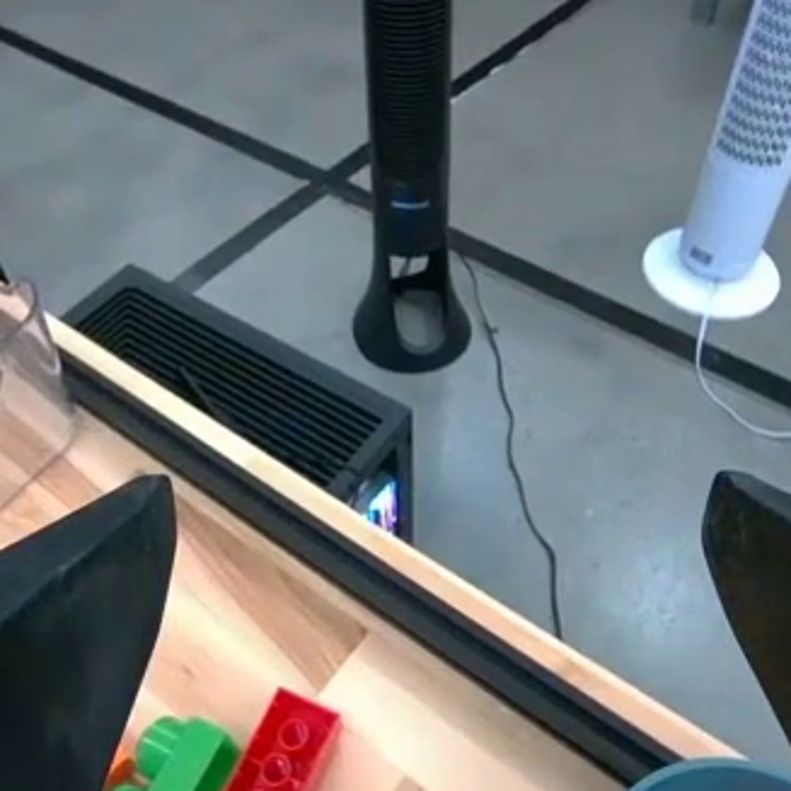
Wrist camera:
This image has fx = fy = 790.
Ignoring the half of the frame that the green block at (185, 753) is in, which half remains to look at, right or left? right
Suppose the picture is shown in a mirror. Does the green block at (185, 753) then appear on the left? no
